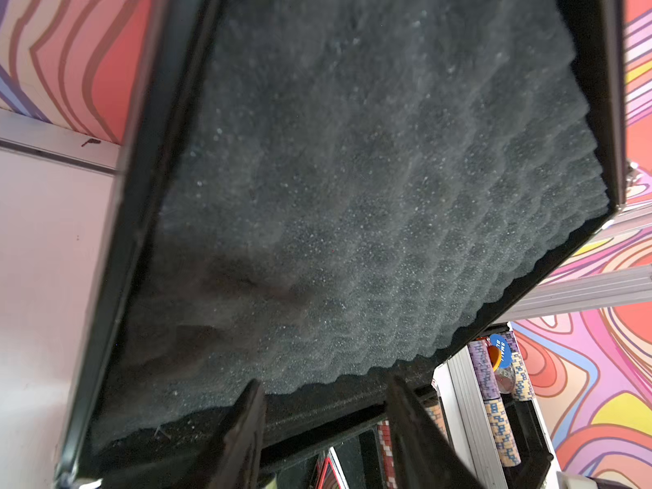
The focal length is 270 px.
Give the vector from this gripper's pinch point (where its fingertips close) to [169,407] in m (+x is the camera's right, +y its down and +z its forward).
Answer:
(-0.064, 0.015, 0.018)

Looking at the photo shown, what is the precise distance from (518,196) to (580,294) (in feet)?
0.895

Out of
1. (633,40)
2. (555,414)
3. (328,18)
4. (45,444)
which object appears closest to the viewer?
(328,18)

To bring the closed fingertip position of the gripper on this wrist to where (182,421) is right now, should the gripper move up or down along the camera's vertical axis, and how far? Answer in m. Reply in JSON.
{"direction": "down", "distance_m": 0.028}

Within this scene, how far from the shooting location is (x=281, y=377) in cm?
14.6

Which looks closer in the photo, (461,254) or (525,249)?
(461,254)

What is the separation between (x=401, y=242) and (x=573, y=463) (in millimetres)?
800

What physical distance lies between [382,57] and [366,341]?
147 millimetres

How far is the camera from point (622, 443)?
0.535 m

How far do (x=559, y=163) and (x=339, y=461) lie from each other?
0.752ft

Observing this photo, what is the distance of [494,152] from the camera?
92 mm

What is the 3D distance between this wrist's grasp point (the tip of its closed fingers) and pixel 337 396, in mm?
103

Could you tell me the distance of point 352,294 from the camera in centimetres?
12.3

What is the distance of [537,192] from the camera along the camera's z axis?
12.3 centimetres

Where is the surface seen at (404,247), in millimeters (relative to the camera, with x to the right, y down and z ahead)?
(32, 1, 113)

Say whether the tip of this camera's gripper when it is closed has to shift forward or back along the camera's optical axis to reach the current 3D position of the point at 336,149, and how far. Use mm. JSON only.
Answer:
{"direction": "back", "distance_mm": 28}

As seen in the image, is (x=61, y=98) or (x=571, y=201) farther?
(x=61, y=98)

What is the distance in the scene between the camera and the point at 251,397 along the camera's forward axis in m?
0.083

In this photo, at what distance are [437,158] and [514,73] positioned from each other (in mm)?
28

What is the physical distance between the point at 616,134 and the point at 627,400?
2.349 ft

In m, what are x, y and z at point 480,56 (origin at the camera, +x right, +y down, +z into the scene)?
(0.039, -0.045, 0.070)

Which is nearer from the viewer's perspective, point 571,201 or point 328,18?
point 328,18

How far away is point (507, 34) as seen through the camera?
6.9cm

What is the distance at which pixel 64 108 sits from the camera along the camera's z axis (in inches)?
6.92

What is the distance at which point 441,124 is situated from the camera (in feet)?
0.252

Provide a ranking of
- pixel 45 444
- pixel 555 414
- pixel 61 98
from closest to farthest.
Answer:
1. pixel 45 444
2. pixel 61 98
3. pixel 555 414

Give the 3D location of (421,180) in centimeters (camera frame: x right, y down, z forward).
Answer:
(3.1, -1.9, 8.9)
